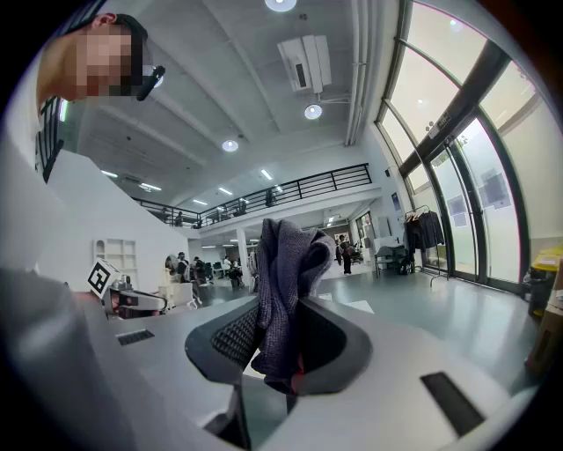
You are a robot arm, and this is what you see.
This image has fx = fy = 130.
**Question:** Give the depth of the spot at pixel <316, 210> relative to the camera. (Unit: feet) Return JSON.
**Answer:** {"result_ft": 14.3}

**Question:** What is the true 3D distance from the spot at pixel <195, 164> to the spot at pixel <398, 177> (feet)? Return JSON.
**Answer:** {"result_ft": 24.3}

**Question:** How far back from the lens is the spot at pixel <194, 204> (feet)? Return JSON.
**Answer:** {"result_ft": 19.7}

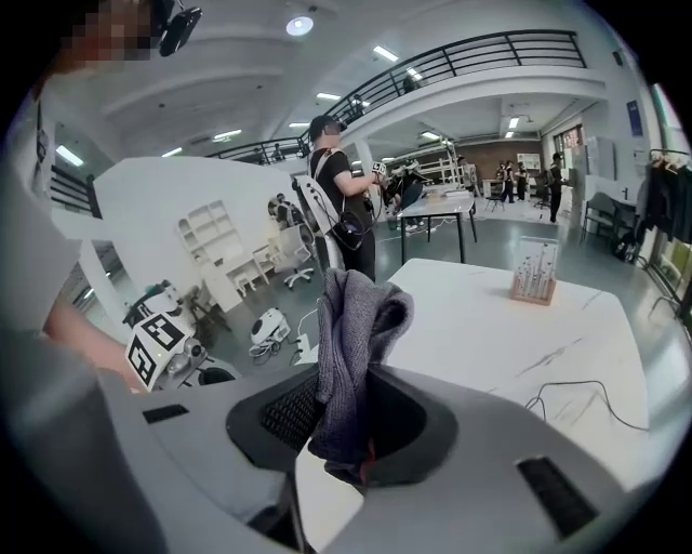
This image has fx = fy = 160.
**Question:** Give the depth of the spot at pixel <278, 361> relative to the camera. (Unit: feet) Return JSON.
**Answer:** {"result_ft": 4.4}

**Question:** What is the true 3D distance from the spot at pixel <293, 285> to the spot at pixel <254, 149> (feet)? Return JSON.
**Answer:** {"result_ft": 15.2}

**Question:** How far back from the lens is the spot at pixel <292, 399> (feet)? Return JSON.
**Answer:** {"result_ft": 0.2}

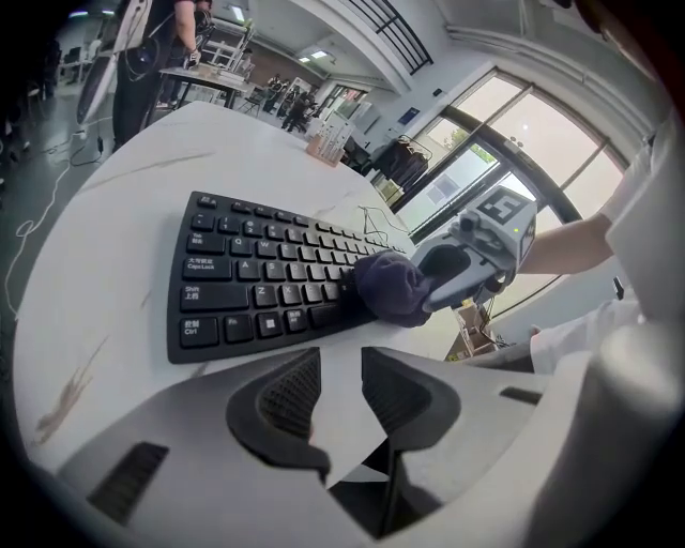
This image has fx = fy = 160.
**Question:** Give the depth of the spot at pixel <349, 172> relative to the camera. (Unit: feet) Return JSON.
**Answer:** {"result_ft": 1.8}

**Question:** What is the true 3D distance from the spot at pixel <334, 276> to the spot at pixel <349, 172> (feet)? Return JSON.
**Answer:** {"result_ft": 1.8}

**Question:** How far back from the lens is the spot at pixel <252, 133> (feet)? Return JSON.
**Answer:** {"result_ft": 0.9}

